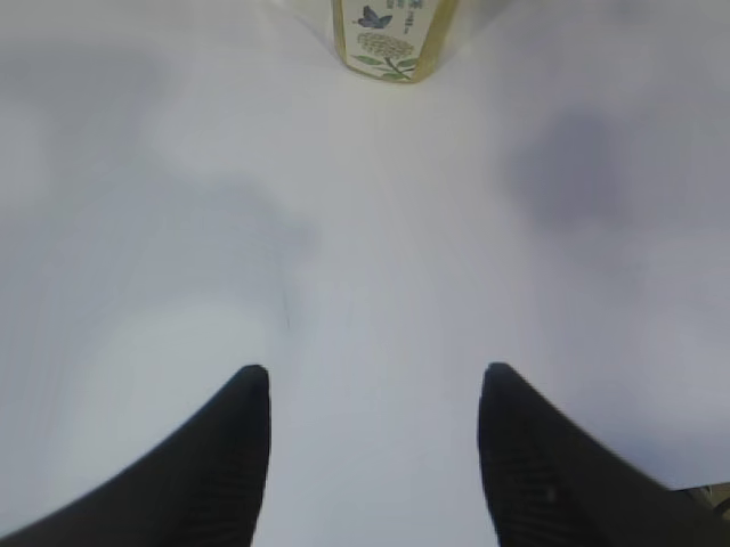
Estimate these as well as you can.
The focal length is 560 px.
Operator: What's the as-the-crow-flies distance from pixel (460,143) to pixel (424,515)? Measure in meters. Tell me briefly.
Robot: Straight-line distance, pixel (460,143) to pixel (424,515): 0.213 m.
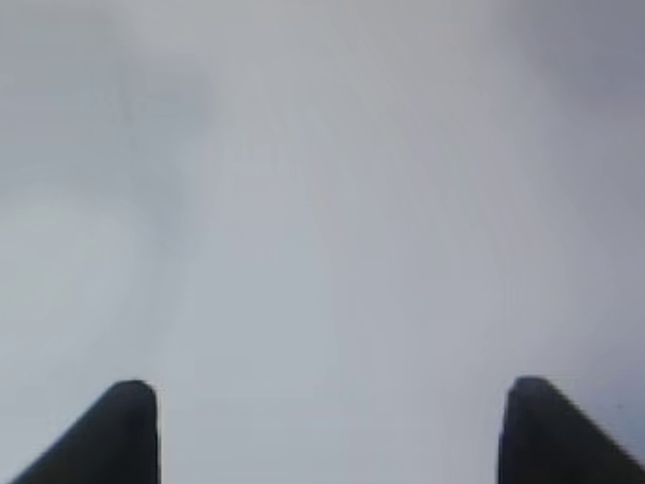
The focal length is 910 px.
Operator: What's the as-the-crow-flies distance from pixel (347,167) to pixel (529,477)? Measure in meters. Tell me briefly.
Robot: Straight-line distance, pixel (347,167) to pixel (529,477): 0.212 m.
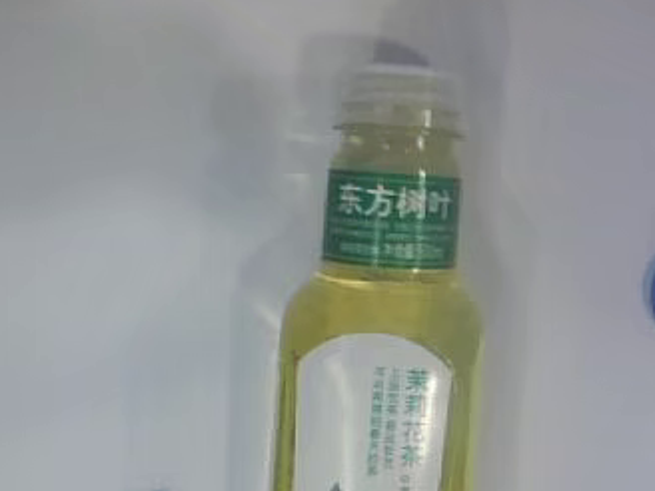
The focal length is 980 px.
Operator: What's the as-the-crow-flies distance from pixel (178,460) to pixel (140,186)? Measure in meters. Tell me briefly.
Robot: Straight-line distance, pixel (178,460) to pixel (140,186): 0.095 m.
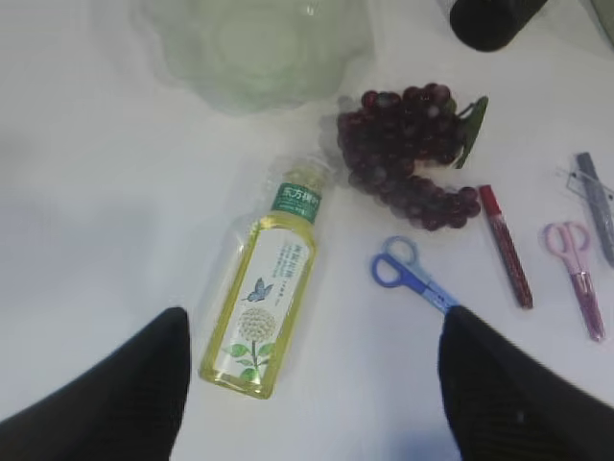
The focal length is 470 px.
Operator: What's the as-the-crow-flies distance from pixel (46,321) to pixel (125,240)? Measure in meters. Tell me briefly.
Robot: Straight-line distance, pixel (46,321) to pixel (125,240): 0.089 m.
